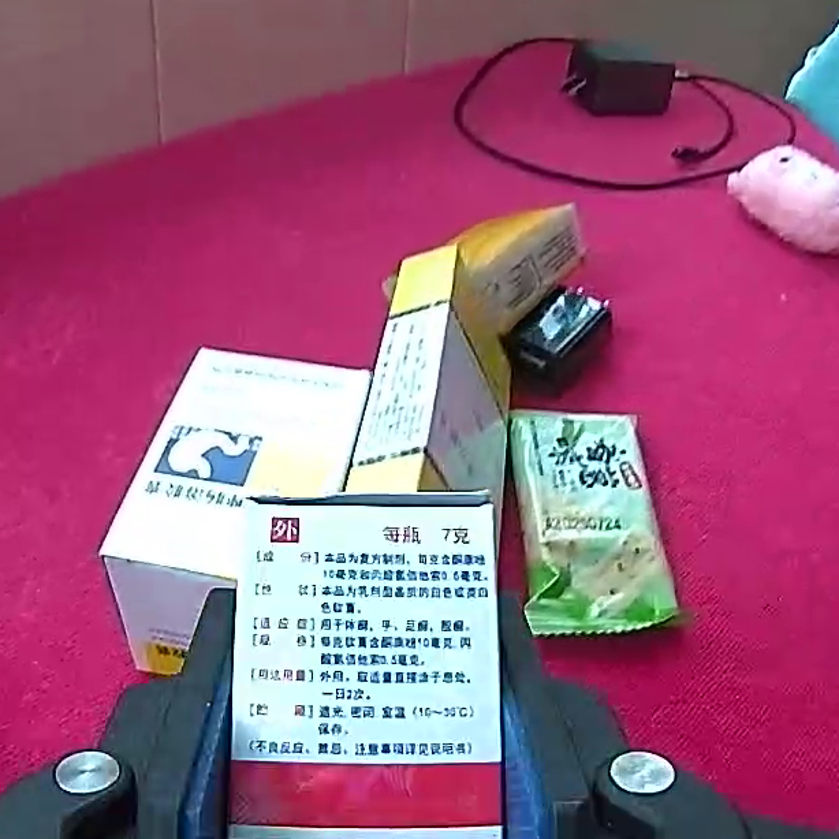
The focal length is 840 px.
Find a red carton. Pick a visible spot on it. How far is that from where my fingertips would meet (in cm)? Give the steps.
Where the fingertips would meet: pixel (355, 641), depth ≈ 13.1 cm
Red carton: pixel (365, 688), depth ≈ 9.5 cm
Forward = object depth - fingertip depth = 9.5 - 13.1 = -3.6 cm
Right of the fingertips ≈ 0.1 cm
Down from the fingertips ≈ -0.4 cm
Total distance = √(forward² + right² + down²) = √((-3.6)² + 0.1² + (-0.4)²) = 3.6 cm
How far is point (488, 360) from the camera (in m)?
0.274
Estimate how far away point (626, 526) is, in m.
0.249
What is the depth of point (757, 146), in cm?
51.4
